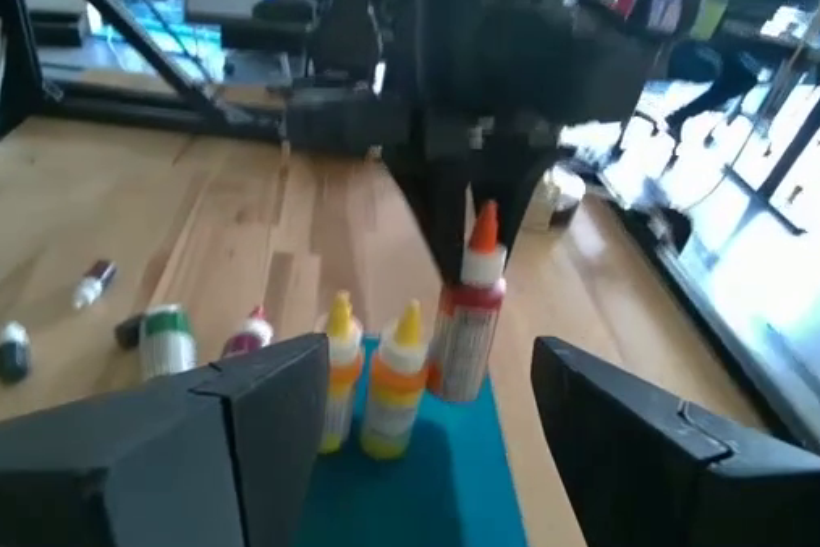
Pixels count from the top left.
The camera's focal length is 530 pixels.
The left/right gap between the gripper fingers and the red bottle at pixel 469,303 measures 3 cm right.
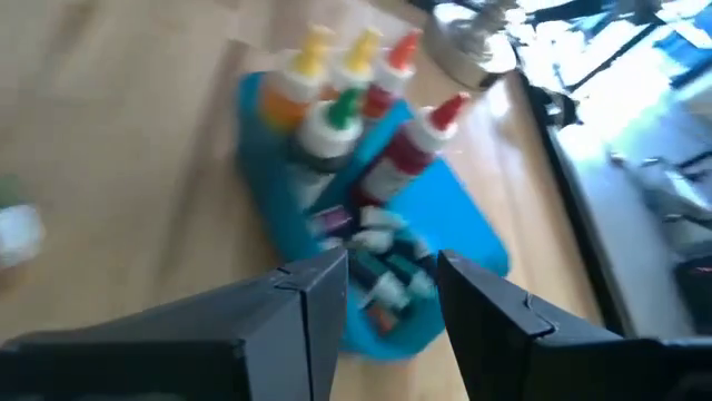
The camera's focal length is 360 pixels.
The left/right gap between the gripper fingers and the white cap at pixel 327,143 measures 3 cm left.
